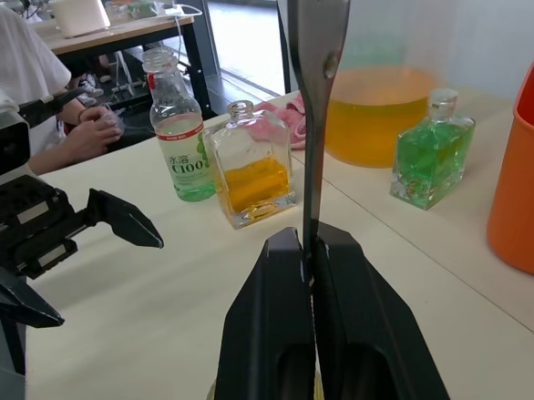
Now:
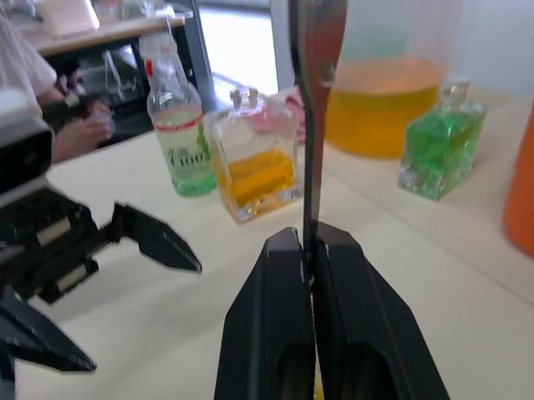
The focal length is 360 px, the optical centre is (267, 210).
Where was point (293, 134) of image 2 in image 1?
[287, 144]
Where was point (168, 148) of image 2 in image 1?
[169, 155]
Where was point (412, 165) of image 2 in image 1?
[403, 175]
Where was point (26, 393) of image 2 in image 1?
[36, 384]
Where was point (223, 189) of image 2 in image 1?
[221, 195]
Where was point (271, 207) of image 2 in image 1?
[267, 213]
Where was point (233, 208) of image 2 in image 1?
[230, 213]
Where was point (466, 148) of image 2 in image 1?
[456, 158]
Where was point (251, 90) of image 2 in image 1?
[247, 103]
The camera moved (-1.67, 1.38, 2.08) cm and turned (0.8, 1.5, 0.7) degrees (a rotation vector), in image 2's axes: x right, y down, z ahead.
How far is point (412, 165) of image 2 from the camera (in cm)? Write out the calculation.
Same point in image 1: (403, 175)
Lens distortion: small
Without the rotation = (403, 175) rotated by (-0.8, -1.5, -0.7) degrees = (392, 179)
Shift in x = 392 − 412 = -20 px
Pixels from centre = 392 − 267 = 125 px
Depth = (focal length × move right − pixels from centre × move ahead) ÷ shift = (360 × (-1.67) − 125 × 2.08) ÷ (-20) = (-601.2 − 260) ÷ (-20) = -861.2 ÷ (-20) = 43.1 cm
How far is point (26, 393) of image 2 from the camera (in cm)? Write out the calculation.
Same point in image 1: (36, 384)
Lens distortion: small
Without the rotation = (36, 384) rotated by (-0.8, -1.5, -0.7) degrees = (23, 396)
Shift in x = 23 − 26 = -3 px, too small to triangulate
Estimated depth ≈ 28.1 cm
